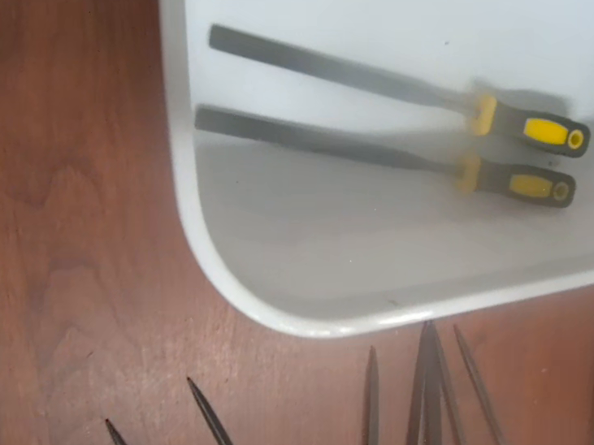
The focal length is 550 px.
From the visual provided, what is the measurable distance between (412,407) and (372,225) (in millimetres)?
104

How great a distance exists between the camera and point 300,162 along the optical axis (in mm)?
219

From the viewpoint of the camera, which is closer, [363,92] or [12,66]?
[12,66]

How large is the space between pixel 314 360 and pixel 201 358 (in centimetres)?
5.0

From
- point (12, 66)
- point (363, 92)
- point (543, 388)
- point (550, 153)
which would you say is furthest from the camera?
point (543, 388)

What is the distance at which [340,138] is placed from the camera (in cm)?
22.2

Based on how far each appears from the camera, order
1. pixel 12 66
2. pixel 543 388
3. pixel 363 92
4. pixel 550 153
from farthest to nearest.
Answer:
pixel 543 388 > pixel 550 153 > pixel 363 92 > pixel 12 66

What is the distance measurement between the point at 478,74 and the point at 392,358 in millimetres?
130

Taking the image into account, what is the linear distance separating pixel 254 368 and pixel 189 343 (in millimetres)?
31

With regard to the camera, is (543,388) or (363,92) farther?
(543,388)

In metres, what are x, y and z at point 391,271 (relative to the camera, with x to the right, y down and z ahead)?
(0.035, 0.016, 0.197)

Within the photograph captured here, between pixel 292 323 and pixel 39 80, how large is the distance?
11.1cm

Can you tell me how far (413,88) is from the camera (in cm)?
22.6

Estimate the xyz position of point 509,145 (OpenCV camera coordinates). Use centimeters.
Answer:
(10.0, -3.4, 24.7)

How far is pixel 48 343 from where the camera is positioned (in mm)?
207

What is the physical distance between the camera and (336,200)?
22.4cm

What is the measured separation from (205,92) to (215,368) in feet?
0.35

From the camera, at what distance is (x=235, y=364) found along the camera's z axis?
23.6 centimetres

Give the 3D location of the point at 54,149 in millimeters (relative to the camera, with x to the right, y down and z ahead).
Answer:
(-82, -24, 191)

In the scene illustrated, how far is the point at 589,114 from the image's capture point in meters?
0.26

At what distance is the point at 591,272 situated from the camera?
0.657 ft

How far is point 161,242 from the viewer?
0.21 metres
